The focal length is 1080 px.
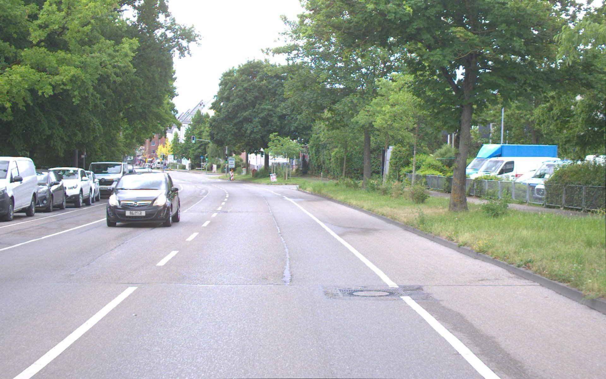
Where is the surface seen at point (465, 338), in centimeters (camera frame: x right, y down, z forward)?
(153, 141, 1009)

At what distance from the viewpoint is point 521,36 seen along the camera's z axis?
27.5 m

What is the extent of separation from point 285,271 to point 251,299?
3343 millimetres

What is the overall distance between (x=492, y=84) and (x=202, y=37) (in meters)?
44.7

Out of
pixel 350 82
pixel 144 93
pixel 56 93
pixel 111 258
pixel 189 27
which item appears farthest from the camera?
pixel 189 27

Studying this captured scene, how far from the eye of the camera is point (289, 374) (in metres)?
8.23

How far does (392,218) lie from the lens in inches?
1287

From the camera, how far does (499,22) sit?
92.5 ft

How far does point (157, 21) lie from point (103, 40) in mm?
11637

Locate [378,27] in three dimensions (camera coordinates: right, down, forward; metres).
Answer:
(2.10, -4.22, 29.18)

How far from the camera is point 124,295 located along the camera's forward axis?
42.9ft

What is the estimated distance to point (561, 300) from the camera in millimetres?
13116

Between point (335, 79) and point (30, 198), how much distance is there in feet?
83.7

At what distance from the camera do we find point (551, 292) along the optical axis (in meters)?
13.8

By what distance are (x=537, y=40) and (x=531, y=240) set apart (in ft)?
38.1

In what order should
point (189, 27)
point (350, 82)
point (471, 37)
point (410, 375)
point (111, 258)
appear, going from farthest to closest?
point (189, 27)
point (350, 82)
point (471, 37)
point (111, 258)
point (410, 375)

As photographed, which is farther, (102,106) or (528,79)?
(102,106)

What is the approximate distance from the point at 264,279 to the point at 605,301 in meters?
4.99

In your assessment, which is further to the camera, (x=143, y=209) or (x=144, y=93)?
(x=144, y=93)

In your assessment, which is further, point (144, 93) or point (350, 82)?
point (144, 93)

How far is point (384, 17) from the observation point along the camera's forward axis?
29.1m

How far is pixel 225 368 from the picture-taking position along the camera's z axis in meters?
8.49

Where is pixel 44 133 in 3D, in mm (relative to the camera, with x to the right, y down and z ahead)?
(-12759, -2592, 53722)
